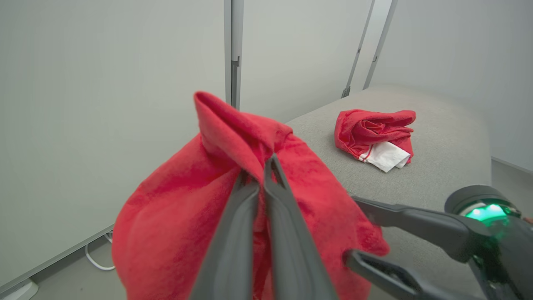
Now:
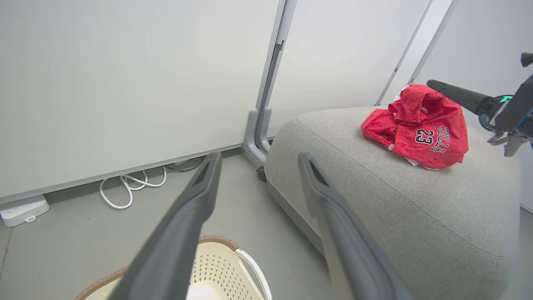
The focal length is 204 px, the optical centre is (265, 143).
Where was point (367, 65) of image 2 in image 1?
[329, 54]
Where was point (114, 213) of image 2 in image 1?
[105, 275]
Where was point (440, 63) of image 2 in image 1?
[399, 38]
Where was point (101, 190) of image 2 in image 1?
[87, 253]
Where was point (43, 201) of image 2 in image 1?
[30, 284]
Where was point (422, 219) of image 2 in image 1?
[401, 232]
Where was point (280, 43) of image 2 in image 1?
[235, 60]
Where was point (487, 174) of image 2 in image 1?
[457, 159]
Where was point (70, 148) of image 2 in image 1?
[41, 228]
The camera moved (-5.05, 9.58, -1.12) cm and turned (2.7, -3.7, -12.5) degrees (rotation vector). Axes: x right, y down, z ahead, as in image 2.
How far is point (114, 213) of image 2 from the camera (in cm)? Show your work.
In image 1: (105, 275)
Lens distortion: too large to triangulate
Estimated depth ≈ 57.4 cm
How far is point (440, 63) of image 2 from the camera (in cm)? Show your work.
In image 1: (399, 38)
Lens distortion: too large to triangulate
Estimated depth ≈ 116.3 cm
